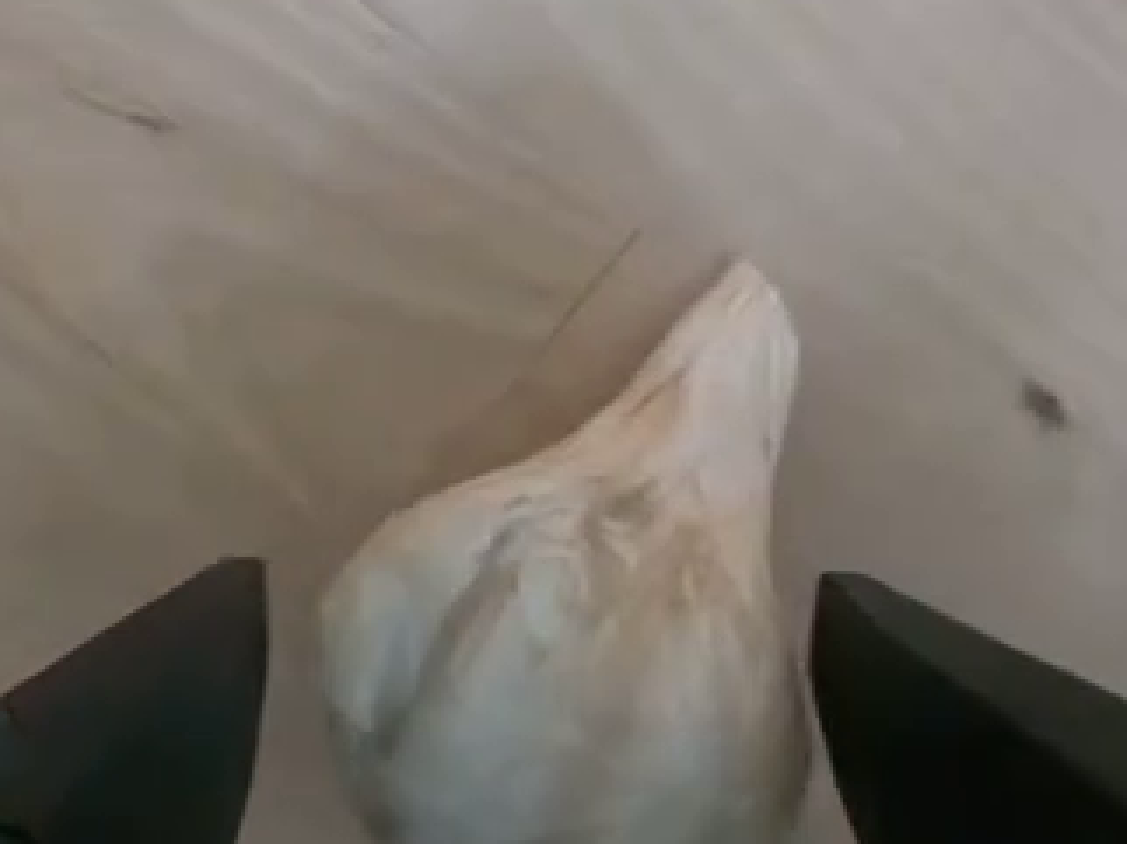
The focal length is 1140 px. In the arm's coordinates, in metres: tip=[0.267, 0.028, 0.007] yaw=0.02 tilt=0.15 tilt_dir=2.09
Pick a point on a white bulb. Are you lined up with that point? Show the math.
White bulb: pixel (582, 674)
Where the gripper would land: (554, 606)
Error right in the image ~ 0.003 m
Error up in the image ~ -0.004 m
Image right, in the arm's axes = (cos(yaw), sin(yaw)) = (cos(0.02), sin(0.02)) = (1.000, 0.020)
Image up, in the arm's axes = (-sin(yaw), cos(yaw)) = (-0.020, 1.000)
Move = error right * image right + error up * image up = 0.003 * (1.000, 0.020) + (-0.004) * (-0.020, 1.000) = (0.003, -0.004) m
Goal = tip + move = (0.267, 0.028) + (0.003, -0.004) = (0.270, 0.024) m
Distance to move = sqrt(0.003**2 + (-0.004)**2) = 0.005 m
Lined up (within 0.02 m)? 0.005 < 0.02, so yes
